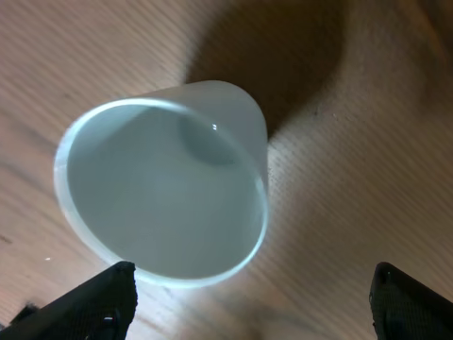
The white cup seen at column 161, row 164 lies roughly 9.1 centimetres from the fingertips.
